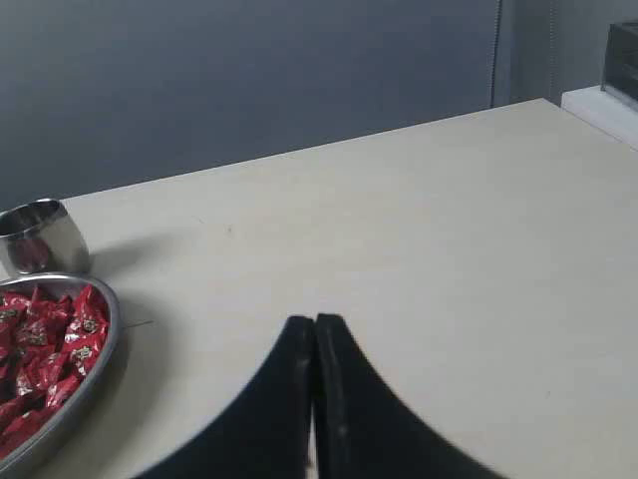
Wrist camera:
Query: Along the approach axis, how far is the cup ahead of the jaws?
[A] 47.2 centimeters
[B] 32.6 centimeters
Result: B
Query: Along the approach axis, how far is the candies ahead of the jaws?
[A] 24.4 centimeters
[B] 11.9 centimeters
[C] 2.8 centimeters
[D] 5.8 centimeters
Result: A
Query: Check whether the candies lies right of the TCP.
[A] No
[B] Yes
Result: A
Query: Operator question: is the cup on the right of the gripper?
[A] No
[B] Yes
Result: A
